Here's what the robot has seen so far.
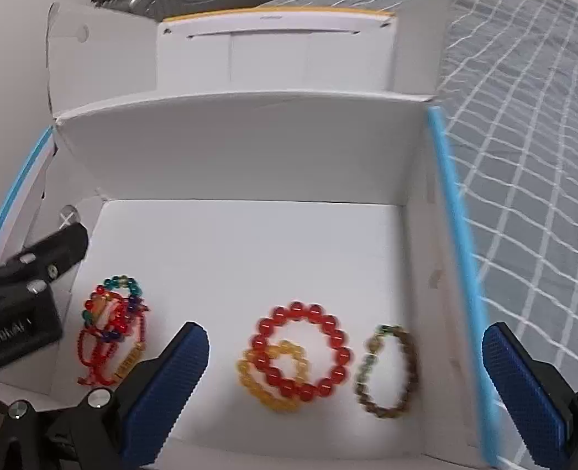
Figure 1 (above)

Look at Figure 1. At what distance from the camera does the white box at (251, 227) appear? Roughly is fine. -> About 312 mm.
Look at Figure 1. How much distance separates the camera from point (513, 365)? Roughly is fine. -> About 76 mm.
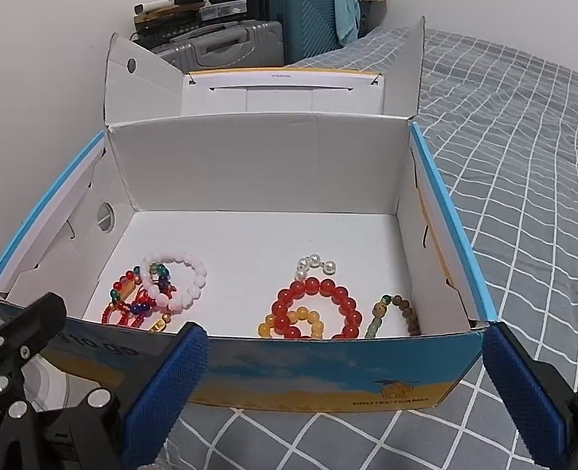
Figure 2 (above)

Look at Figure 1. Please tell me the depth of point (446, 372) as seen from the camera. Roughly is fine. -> About 165 mm.
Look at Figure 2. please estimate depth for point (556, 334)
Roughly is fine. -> About 235 mm.
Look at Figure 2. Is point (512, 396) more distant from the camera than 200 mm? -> Nope.
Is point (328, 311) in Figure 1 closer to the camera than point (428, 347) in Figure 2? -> Nope.
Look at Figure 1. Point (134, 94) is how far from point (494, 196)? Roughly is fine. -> About 456 mm.
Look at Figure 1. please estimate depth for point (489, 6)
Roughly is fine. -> About 595 mm.
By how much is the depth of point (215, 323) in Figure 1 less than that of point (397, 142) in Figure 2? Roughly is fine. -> 51 mm.
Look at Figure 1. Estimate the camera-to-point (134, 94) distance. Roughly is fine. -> About 398 mm.
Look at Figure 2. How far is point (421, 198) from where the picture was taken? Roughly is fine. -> About 260 mm.
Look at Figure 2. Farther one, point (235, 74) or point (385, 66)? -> Point (385, 66).
